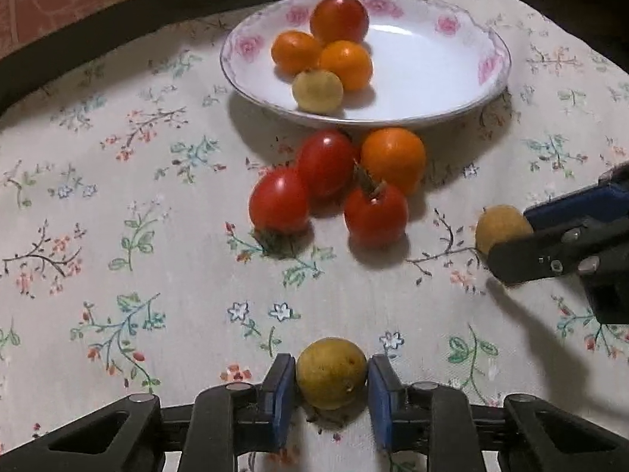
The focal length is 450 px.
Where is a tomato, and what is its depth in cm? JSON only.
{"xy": [281, 198], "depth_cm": 19.4}
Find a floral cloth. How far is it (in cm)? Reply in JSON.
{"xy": [83, 260], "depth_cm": 20.1}
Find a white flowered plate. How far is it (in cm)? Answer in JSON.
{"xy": [436, 64], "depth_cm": 27.9}
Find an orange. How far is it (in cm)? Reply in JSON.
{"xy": [347, 58], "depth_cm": 24.3}
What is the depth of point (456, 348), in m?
0.174
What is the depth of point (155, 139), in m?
0.250
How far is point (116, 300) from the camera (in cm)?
18.7
